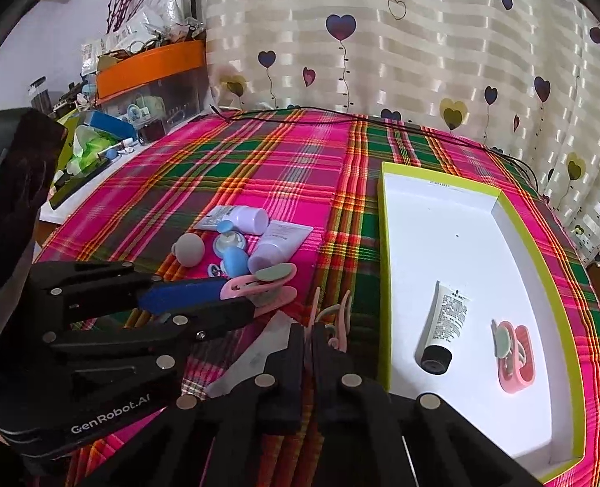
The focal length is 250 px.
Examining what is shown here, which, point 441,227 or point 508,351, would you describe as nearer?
point 508,351

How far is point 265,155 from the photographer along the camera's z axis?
13.19 inches

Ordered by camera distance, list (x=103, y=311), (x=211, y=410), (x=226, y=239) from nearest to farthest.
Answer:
(x=211, y=410)
(x=103, y=311)
(x=226, y=239)

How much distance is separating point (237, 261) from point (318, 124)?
358 mm

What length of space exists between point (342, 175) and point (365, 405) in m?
0.260

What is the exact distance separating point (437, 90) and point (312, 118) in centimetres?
28.7

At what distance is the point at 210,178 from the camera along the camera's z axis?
0.966 feet

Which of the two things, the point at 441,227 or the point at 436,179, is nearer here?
the point at 441,227

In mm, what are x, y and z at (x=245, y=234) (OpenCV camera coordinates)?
(-47, -8, 216)

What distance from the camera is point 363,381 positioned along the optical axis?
0.075m

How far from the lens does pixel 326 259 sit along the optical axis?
19.4 cm

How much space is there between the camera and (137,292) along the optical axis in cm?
11.6

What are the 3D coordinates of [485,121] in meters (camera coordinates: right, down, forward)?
(0.419, -0.294, 0.414)

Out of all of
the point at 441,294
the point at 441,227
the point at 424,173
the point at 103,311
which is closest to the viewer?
the point at 103,311

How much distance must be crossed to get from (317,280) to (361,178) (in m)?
0.157

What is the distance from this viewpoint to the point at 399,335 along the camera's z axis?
0.143 meters

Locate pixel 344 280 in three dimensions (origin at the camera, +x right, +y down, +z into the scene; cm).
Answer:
(3.2, 2.7, 17.8)

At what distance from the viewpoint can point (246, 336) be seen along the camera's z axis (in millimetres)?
149

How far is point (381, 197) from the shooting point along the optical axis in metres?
0.214

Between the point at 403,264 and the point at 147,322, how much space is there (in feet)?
0.660

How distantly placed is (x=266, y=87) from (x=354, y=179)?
16.73 inches

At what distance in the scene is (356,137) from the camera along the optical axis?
1.261 feet

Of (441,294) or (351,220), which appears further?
(351,220)
